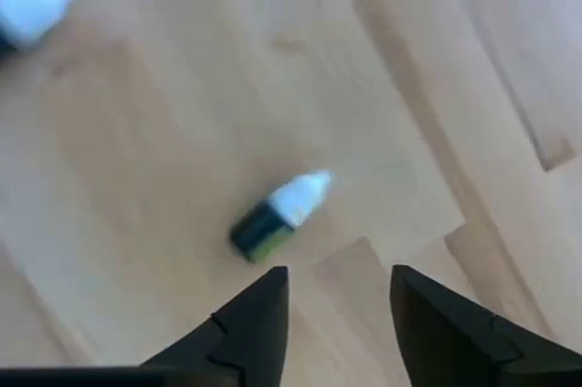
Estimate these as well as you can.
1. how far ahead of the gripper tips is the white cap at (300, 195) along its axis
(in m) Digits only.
0.064
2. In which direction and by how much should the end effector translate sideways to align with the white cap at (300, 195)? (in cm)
left: 1.5
